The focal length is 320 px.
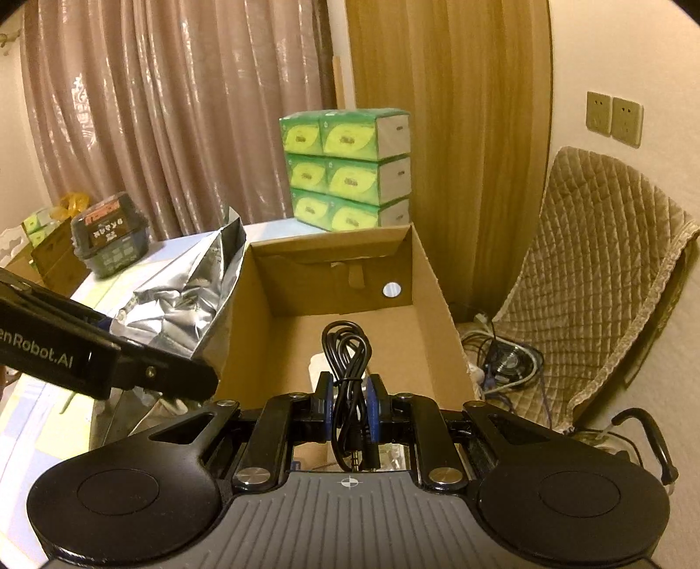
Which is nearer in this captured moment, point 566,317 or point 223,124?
point 566,317

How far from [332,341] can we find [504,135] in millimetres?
760

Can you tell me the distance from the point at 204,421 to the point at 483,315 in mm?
904

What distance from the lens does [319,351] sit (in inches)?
16.53

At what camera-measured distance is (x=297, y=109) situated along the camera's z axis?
127.7cm

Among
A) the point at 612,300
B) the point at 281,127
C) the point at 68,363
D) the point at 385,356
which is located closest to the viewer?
the point at 68,363

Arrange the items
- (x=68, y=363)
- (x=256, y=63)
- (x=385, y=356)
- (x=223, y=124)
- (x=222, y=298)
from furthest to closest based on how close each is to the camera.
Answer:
(x=223, y=124), (x=256, y=63), (x=385, y=356), (x=222, y=298), (x=68, y=363)

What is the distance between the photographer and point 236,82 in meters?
1.194

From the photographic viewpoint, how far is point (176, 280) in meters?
0.157

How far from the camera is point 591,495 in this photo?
1.64 inches

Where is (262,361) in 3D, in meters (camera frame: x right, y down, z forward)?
(-0.107, 0.074, 0.404)

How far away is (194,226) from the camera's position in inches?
60.97

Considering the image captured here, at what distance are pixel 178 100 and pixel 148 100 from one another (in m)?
0.154

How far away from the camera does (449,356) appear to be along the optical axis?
26.2 cm

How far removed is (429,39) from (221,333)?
71.8 centimetres

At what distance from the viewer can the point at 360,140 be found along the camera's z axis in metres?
0.495

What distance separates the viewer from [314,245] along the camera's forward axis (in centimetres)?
40.4

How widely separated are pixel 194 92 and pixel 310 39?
0.577 m

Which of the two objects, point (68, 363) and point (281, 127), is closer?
point (68, 363)

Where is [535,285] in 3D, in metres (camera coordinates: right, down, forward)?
(0.476, -0.046, 0.734)

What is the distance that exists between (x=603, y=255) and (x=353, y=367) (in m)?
0.609

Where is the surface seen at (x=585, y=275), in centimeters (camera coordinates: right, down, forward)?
(48.8, -5.7, 54.5)

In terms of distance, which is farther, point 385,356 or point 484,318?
point 484,318
